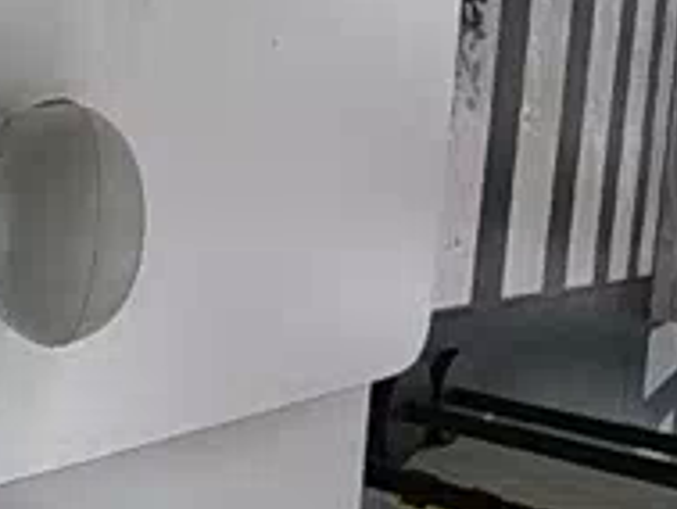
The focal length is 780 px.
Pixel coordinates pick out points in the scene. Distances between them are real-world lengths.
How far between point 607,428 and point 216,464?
226.3 centimetres

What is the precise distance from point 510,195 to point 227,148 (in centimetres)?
282.2

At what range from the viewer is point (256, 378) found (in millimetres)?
390

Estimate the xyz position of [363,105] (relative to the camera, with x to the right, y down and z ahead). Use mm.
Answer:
(13, -86, 449)

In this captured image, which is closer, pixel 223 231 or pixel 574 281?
pixel 223 231

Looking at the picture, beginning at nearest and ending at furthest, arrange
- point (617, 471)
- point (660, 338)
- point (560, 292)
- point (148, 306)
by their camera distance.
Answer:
point (148, 306) → point (617, 471) → point (560, 292) → point (660, 338)

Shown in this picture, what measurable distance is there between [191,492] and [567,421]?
7.523 ft

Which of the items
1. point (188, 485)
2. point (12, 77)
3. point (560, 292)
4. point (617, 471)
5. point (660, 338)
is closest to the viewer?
point (12, 77)

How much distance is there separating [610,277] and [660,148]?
1.53 metres

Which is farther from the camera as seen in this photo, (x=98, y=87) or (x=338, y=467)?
(x=338, y=467)

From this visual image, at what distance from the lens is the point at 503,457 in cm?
285.1

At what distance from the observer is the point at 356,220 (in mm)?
459

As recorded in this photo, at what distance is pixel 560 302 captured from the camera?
3.89m

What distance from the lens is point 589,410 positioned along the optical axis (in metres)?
4.75

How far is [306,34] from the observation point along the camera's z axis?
39.2 centimetres

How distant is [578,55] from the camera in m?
3.68

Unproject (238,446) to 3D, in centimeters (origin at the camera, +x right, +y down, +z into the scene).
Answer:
(-5.9, 11.0, 45.0)

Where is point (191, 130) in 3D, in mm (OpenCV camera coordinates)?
(-64, -53, 328)

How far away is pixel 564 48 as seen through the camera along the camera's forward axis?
11.429ft

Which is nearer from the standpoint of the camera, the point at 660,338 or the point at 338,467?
the point at 338,467

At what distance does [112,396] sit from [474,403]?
8.066ft

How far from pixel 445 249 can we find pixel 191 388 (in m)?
2.26

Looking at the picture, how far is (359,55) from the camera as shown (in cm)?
43.8
